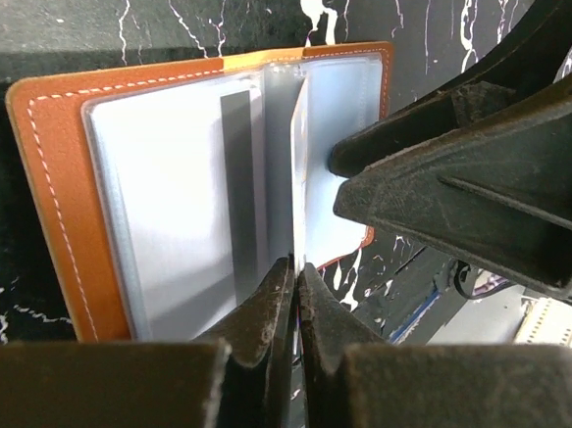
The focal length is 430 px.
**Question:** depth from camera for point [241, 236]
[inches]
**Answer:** approx. 5.7 inches

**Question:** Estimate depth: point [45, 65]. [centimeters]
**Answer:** approx. 10.1 centimeters

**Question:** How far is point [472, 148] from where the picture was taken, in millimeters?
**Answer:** approx. 130 millimeters

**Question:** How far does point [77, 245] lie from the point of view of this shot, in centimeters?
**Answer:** approx. 10.4 centimeters

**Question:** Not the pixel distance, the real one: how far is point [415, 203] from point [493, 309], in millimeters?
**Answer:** approx. 507 millimeters

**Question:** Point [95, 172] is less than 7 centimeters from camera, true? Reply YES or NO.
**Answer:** NO

